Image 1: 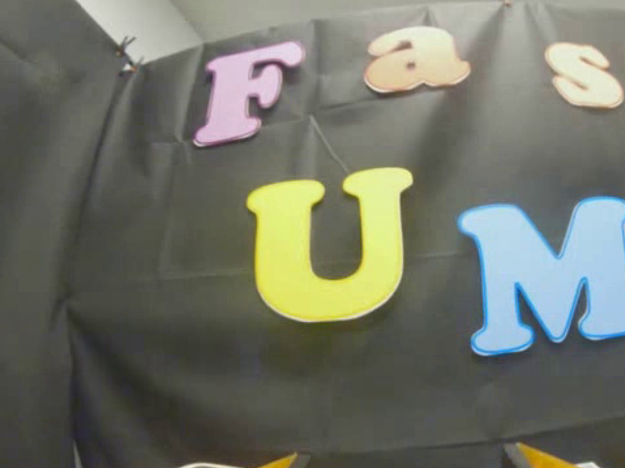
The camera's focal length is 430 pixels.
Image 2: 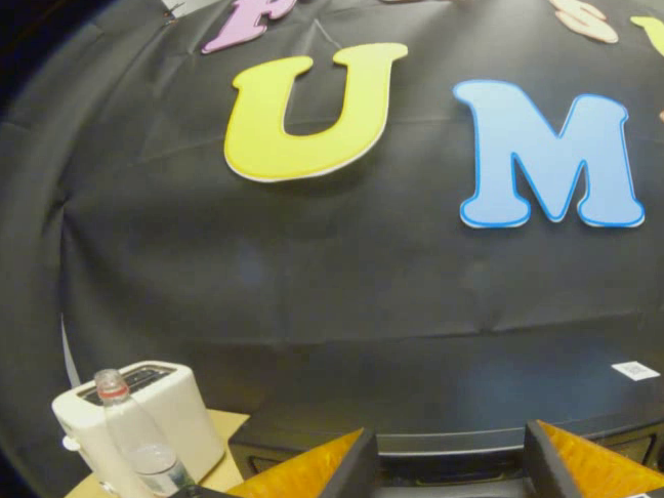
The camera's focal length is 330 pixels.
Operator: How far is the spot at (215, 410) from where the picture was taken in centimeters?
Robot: 57.4
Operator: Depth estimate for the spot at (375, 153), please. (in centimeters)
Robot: 51.8
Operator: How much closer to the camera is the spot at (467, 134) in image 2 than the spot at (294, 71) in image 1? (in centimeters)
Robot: 62.2
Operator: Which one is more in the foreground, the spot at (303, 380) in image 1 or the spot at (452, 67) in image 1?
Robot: spot at (303, 380) in image 1
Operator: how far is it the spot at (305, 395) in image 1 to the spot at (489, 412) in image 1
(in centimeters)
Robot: 34.9
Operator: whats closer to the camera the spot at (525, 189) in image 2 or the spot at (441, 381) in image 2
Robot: spot at (441, 381) in image 2
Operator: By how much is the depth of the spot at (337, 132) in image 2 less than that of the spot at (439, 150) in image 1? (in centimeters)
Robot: 33.5
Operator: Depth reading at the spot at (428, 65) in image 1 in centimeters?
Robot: 96.2
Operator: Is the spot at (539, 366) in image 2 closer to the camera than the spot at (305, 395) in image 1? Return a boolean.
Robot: true
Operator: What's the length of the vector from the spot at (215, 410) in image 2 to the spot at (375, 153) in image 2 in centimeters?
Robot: 62.6
